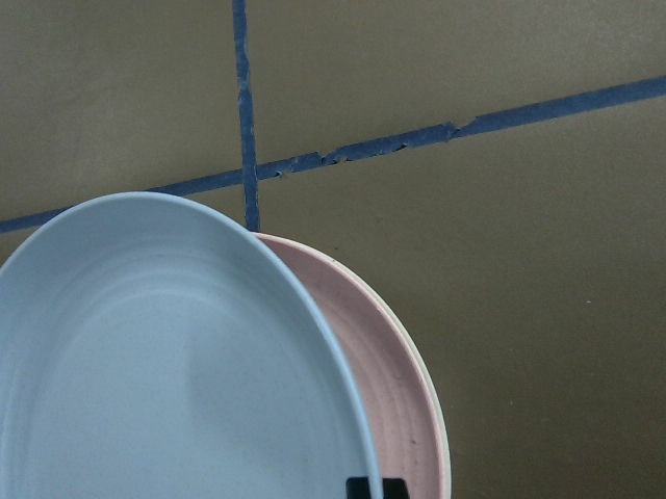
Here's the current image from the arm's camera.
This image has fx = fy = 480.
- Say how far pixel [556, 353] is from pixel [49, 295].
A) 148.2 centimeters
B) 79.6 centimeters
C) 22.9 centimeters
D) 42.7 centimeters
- C
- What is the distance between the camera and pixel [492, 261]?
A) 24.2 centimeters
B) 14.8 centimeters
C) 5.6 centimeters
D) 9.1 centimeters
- A
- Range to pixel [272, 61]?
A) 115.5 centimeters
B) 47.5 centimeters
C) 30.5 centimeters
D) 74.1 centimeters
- C
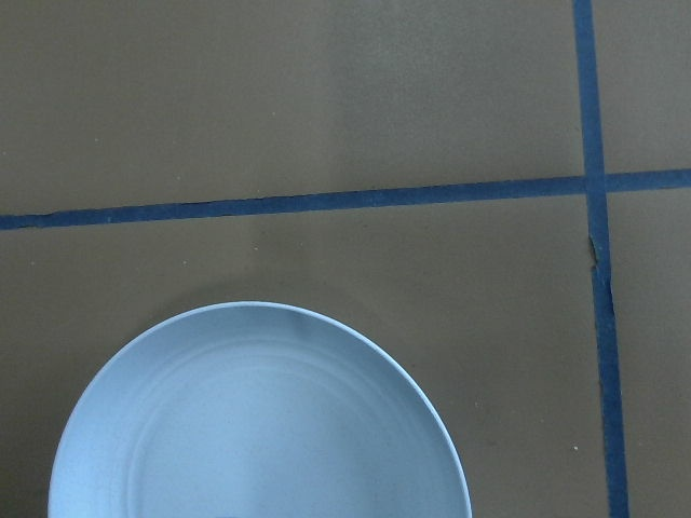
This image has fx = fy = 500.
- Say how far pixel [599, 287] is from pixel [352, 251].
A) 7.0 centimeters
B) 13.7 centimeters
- B
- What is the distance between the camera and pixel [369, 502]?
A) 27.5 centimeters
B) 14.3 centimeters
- A
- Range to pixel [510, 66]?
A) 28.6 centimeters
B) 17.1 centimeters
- A
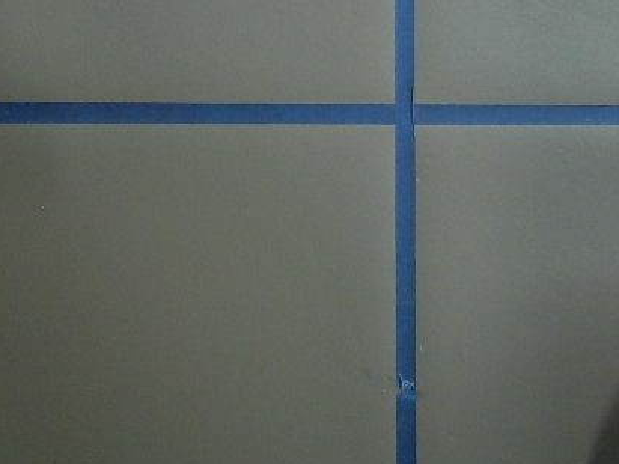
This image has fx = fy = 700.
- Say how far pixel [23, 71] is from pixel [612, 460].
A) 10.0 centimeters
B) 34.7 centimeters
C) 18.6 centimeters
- B
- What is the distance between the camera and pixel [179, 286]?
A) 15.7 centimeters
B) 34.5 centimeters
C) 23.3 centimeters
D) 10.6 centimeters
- B
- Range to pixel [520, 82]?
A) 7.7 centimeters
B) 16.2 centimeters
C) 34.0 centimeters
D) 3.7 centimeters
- C
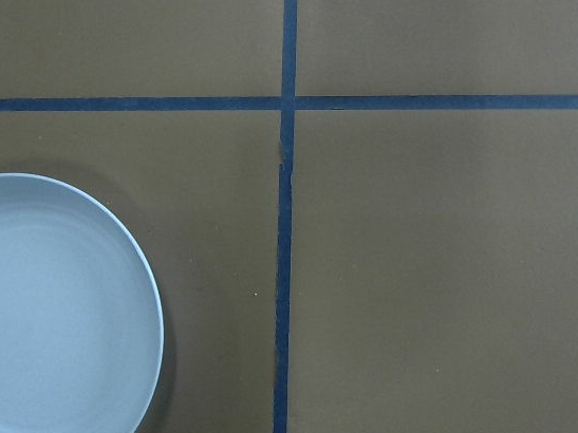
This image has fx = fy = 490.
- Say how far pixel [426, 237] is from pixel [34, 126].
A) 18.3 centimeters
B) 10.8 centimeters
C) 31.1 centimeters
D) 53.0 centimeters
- C
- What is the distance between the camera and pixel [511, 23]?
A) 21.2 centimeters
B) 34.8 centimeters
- B
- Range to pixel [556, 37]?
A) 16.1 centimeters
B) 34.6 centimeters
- B
